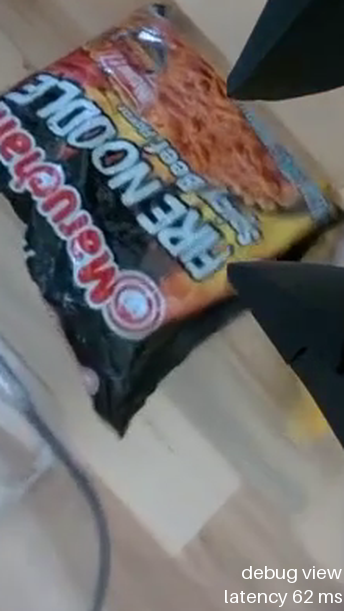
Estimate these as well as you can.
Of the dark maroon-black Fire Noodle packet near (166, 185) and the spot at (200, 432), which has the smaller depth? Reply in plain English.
Looking at the dark maroon-black Fire Noodle packet near (166, 185) and the spot at (200, 432), what sits nearer the lens is the dark maroon-black Fire Noodle packet near (166, 185).
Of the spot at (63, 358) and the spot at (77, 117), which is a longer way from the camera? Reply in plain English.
Of the pair the spot at (63, 358) and the spot at (77, 117), the one farther out is the spot at (63, 358).
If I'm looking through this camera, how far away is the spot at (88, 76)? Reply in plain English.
The range from the camera to the spot at (88, 76) is 178 millimeters.
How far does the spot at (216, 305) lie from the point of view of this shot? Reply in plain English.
The distance from the camera to the spot at (216, 305) comes out to 189 millimeters.
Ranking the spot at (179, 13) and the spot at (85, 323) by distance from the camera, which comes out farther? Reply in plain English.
In this photo, of the spot at (179, 13) and the spot at (85, 323), the more distant one is the spot at (179, 13).
